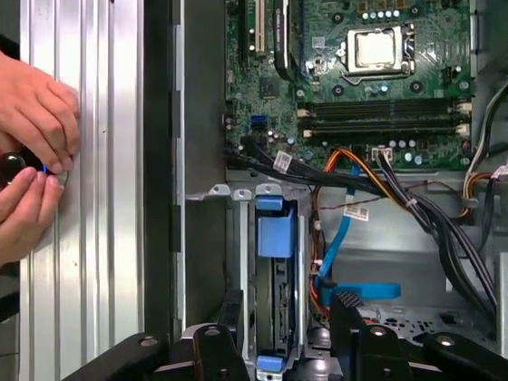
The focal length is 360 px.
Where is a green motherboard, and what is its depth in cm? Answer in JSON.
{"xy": [349, 36], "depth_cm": 36.1}
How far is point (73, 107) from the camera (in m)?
0.447
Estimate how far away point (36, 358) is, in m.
0.464
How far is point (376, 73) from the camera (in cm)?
35.8
